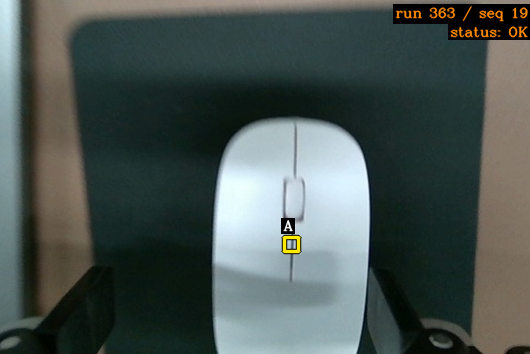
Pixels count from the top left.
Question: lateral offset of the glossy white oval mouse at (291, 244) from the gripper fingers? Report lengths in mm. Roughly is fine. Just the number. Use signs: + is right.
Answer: +19

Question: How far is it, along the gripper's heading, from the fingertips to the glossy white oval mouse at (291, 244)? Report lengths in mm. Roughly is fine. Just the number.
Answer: 6

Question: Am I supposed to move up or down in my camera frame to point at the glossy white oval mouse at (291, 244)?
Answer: up

